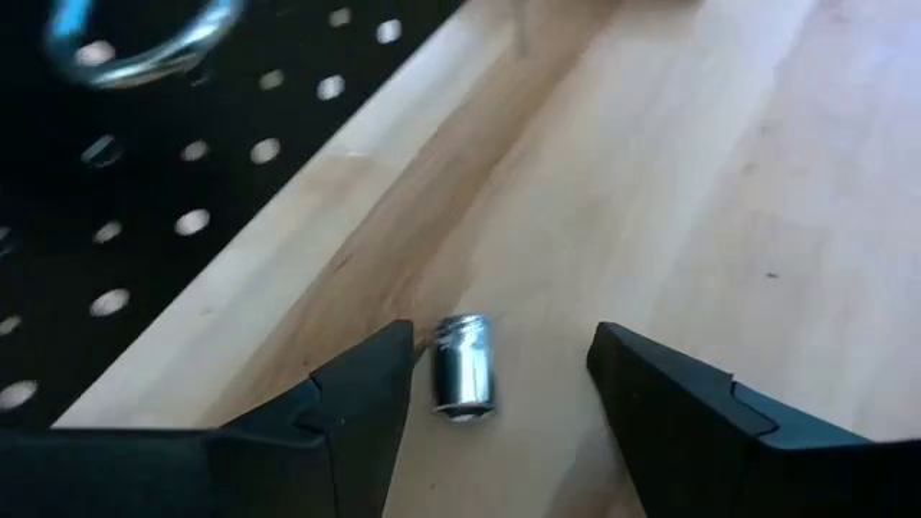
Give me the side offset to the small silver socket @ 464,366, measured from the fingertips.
left by 1.0 cm
